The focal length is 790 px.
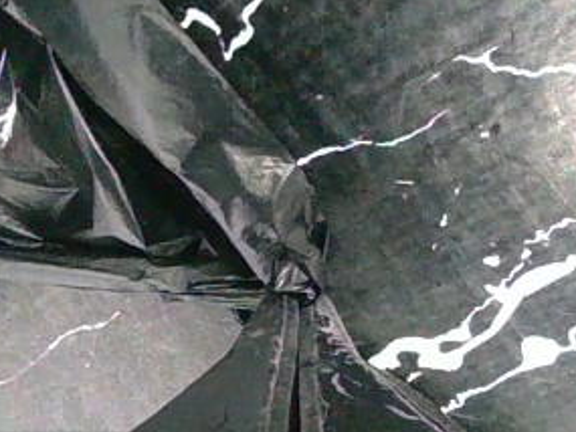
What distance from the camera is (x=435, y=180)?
5.40 inches

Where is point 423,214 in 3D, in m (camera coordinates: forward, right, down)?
(0.140, 0.024, 0.000)

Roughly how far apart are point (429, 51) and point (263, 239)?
0.041 m

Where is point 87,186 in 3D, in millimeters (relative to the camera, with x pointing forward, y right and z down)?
(142, -36, -5)

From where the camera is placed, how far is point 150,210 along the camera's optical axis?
0.142m

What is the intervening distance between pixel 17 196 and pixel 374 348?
7.5 cm

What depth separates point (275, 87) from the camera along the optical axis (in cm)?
13.4

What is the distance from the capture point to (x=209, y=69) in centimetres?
13.2

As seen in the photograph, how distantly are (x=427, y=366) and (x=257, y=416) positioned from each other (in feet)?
0.241

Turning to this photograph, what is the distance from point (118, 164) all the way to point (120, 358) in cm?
4.7

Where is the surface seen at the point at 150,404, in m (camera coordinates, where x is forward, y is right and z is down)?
(0.091, -0.016, 0.022)

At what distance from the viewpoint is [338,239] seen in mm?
145

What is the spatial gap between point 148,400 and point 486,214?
0.072 meters

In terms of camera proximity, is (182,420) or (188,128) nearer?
(182,420)

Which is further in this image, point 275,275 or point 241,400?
point 275,275

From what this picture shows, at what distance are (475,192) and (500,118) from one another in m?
0.014

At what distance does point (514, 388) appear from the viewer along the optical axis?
6.02 inches

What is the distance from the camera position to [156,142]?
134 mm

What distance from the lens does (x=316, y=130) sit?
5.38 inches

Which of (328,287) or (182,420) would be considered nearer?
(182,420)

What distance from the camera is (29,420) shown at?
0.178 m
